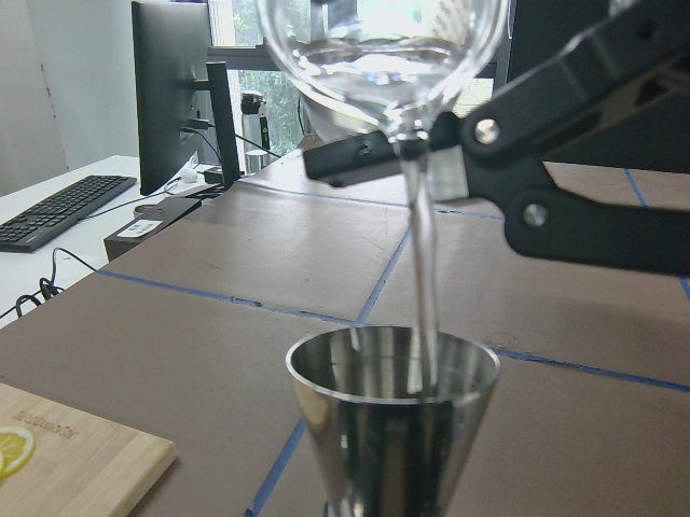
Question: By what amount is pixel (341, 280) deeper than pixel (667, 387) in centimetres? Use a full sentence.
Answer: In this image, pixel (341, 280) is behind pixel (667, 387) by roughly 19.6 cm.

Question: Checking: how far is pixel (341, 280) from pixel (688, 21) in centimetres? Use a full sentence.
Answer: The distance of pixel (341, 280) from pixel (688, 21) is about 59.2 cm.

Question: Say the depth of pixel (650, 44). Measure in centimetres. Use a full sentence.
Answer: The photo places pixel (650, 44) at a depth of 12.9 cm.

Question: Order pixel (603, 80) and pixel (15, 229) by distance to the camera: which is closest? Use a full sentence.
Answer: Between pixel (603, 80) and pixel (15, 229), the one more in the foreground is pixel (603, 80).

Question: Can you tell how far pixel (230, 301) is from the camera in centimetres? Use a full sentence.
Answer: Looking through the camera, pixel (230, 301) is about 65.4 cm away.

Question: Estimate, in the real 3D scene, the distance from pixel (230, 301) to pixel (603, 80). Measure in centimetres. Use a full sentence.
Answer: In the real scene, pixel (230, 301) and pixel (603, 80) are separated by 57.2 cm, point to point.

Question: Looking at this photo, what's the depth of pixel (688, 21) in centimetres? Use a full sentence.
Answer: The estimated depth of pixel (688, 21) from the camera is 12.5 cm.

